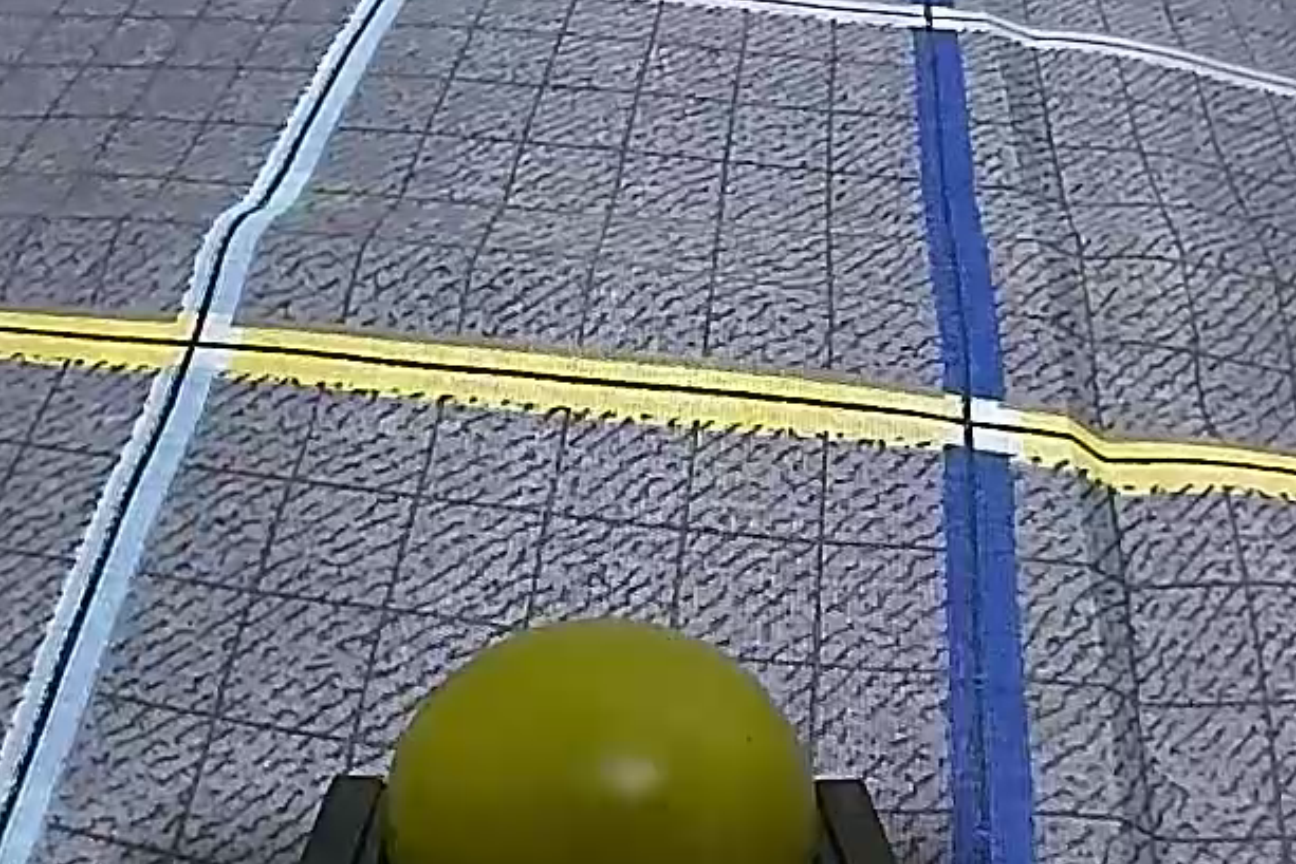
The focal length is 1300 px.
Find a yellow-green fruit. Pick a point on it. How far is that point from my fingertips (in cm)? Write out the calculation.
Where the fingertips would meet: at (597, 844), depth ≈ 12.9 cm
Yellow-green fruit: at (595, 791), depth ≈ 9.5 cm
Ahead = object depth − fingertip depth = 9.5 − 12.9 = -3.4 cm
Right of the fingertips ≈ 0.0 cm
Down from the fingertips ≈ -1.4 cm
Straight-line distance = √(ahead² + right² + down²) = √((-3.4)² + 0.0² + (-1.4)²) = 3.7 cm
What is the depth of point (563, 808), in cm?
9.5
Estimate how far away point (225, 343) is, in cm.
17.3
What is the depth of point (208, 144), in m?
0.204
